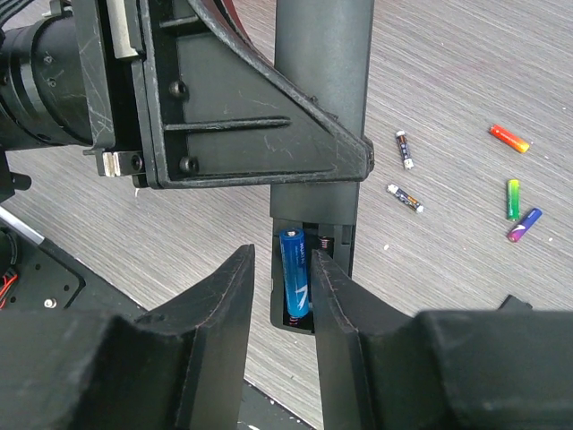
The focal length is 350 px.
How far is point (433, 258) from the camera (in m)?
0.363
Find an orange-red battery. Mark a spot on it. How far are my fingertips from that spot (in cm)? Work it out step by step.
Where the fingertips would meet: pixel (281, 257), depth ≈ 14.9 cm
Orange-red battery: pixel (508, 138), depth ≈ 37.7 cm
Ahead = object depth - fingertip depth = 37.7 - 14.9 = 22.8 cm
Right of the fingertips ≈ 24.2 cm
Down from the fingertips ≈ -10.1 cm
Straight-line distance = sqrt(ahead^2 + right^2 + down^2) = sqrt(22.8^2 + 24.2^2 + (-10.1)^2) = 34.7 cm
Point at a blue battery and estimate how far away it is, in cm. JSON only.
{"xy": [293, 251], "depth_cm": 15.0}
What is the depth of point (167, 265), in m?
0.370
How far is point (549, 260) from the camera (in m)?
0.360
